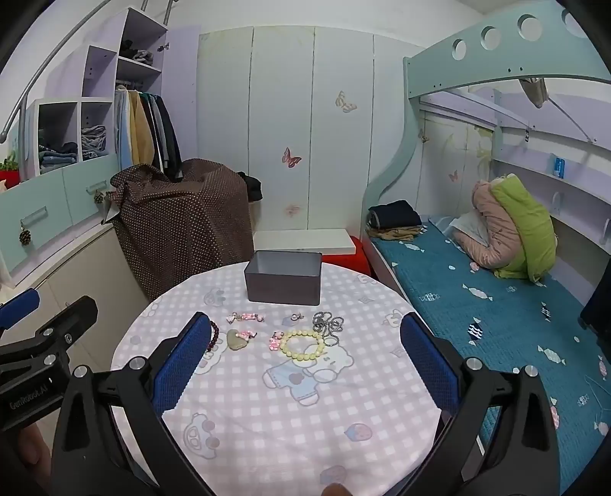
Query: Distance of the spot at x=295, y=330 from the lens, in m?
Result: 0.380 m
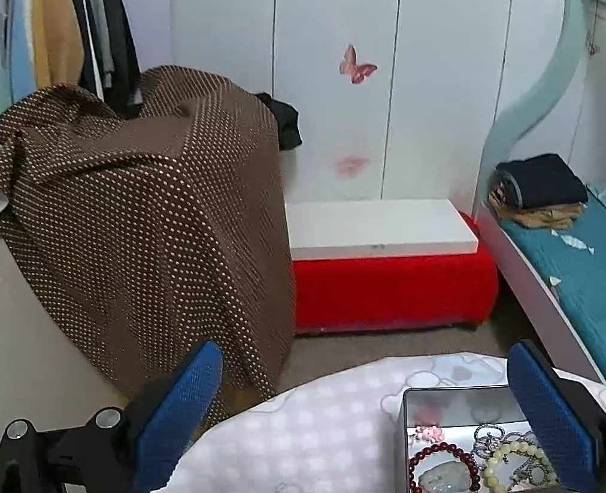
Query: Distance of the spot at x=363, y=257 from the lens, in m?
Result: 1.107 m
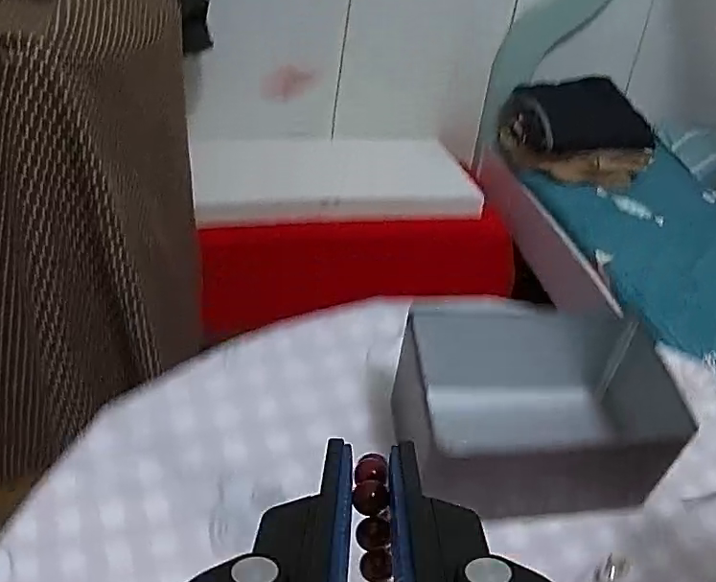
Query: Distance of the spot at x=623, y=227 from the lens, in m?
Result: 1.118 m
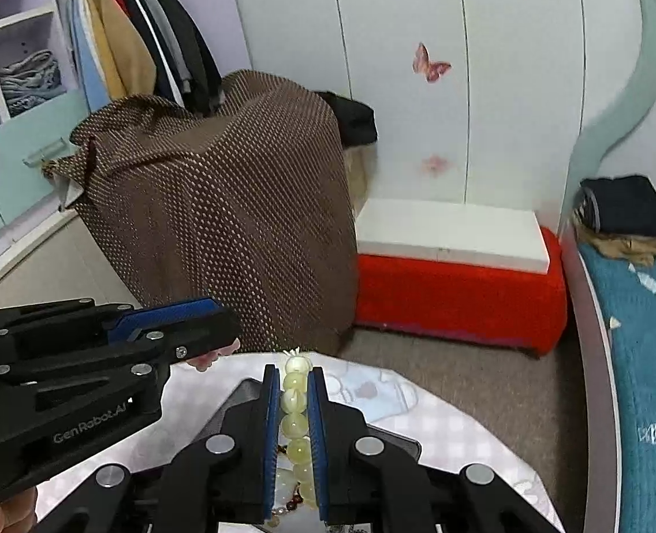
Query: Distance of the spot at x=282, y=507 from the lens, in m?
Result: 0.225 m
